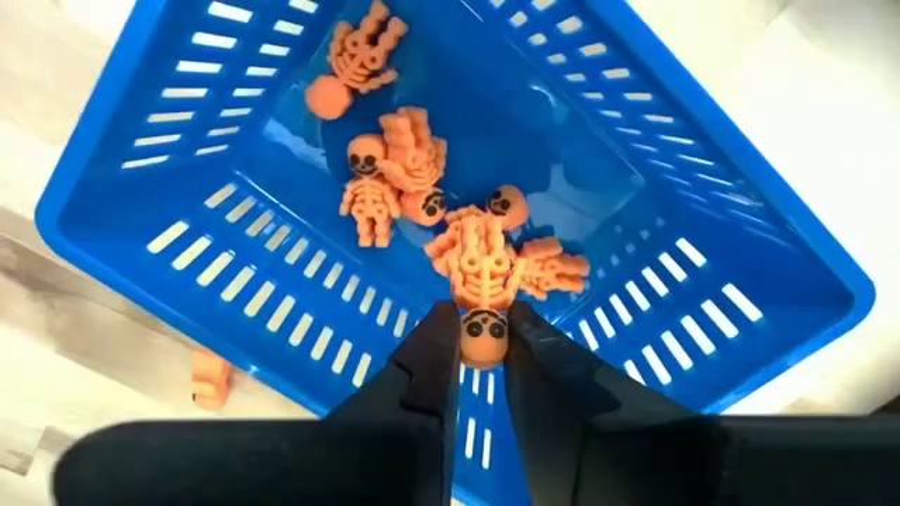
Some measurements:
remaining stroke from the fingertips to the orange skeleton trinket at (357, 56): 4.2 centimetres
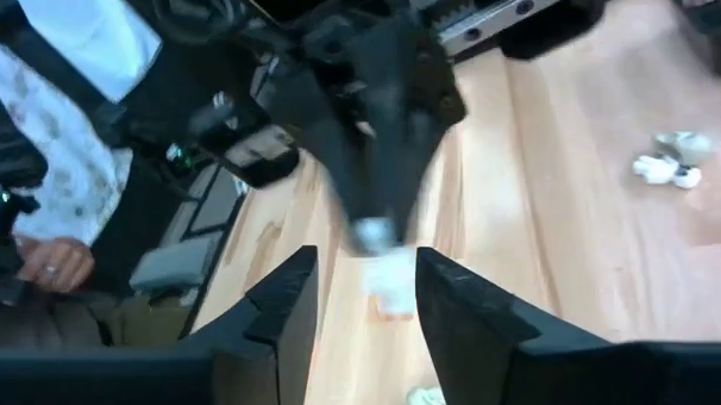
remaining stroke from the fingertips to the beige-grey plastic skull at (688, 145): 15.3 centimetres
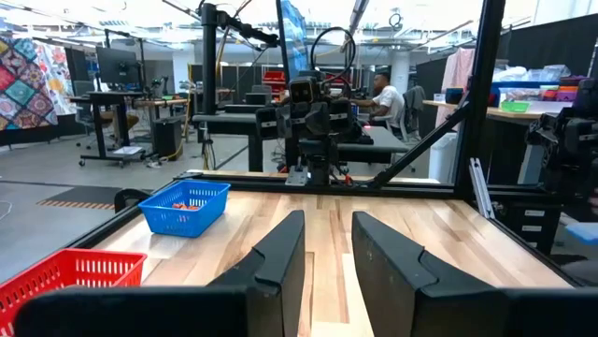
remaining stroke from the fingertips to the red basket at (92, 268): 20.8 centimetres
